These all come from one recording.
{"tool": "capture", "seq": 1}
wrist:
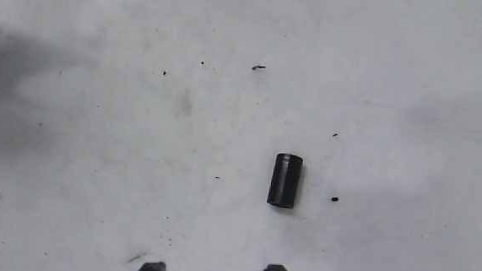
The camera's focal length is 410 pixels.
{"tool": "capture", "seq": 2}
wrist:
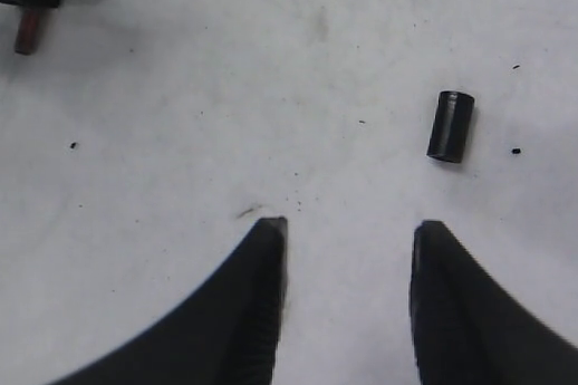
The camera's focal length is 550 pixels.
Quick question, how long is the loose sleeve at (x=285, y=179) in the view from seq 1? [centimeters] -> 3.6 centimeters
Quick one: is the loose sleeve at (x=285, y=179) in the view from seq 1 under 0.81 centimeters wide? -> no
